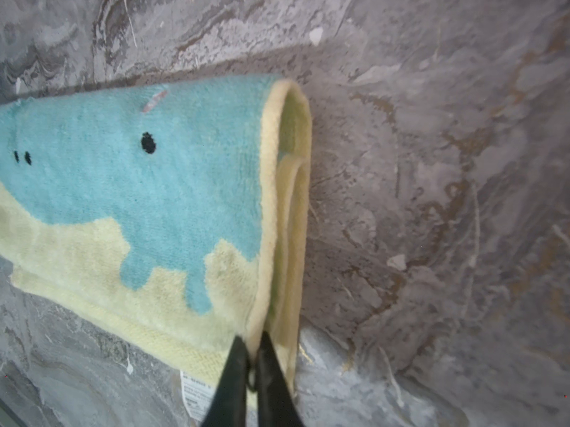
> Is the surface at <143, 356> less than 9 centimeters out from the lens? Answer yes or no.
No
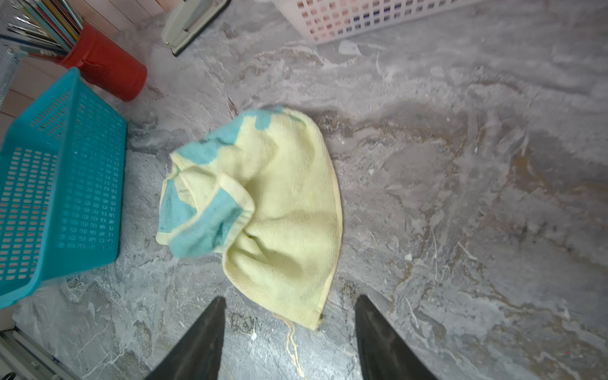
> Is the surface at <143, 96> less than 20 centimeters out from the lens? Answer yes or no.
No
